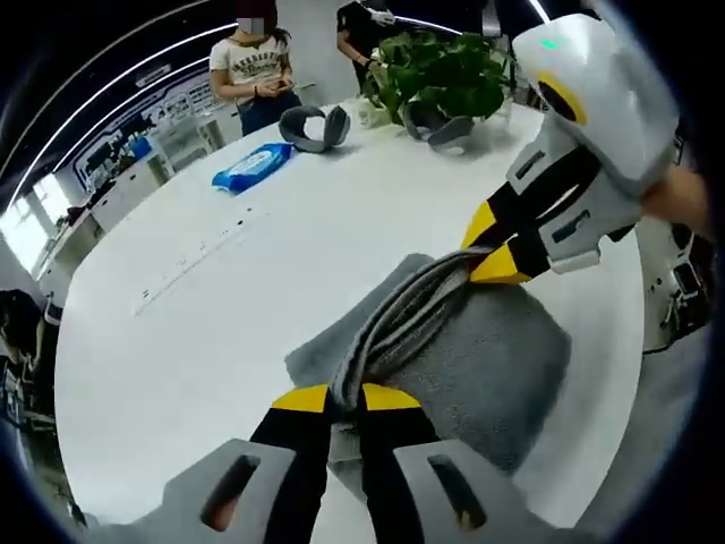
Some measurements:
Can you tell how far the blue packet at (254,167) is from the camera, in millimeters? Approx. 429mm.
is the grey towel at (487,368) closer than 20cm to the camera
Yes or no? Yes.
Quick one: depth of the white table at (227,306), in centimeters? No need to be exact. Approx. 24cm.
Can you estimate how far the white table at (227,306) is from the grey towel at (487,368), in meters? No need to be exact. Approx. 0.26m.
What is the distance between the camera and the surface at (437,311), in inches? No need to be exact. Approx. 6in.
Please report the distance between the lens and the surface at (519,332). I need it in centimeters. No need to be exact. Approx. 12cm.
